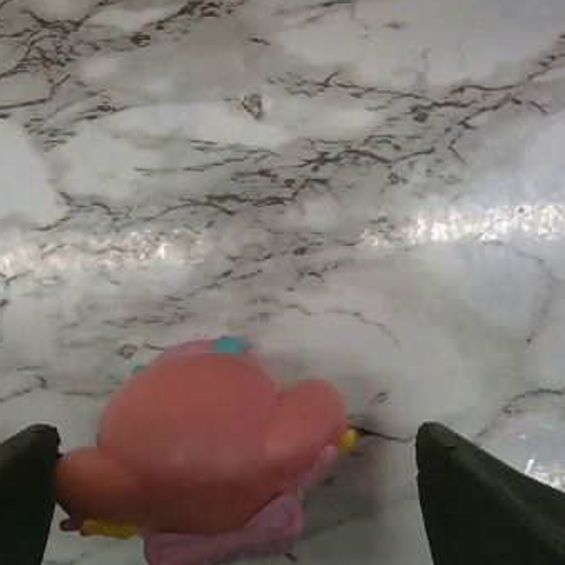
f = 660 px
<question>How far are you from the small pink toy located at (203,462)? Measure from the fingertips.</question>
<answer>2.5 cm.</answer>
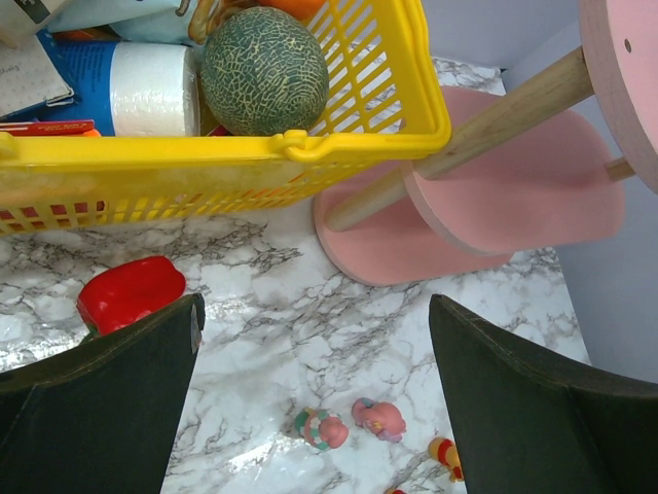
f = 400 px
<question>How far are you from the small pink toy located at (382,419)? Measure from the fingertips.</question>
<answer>34.5 cm.</answer>
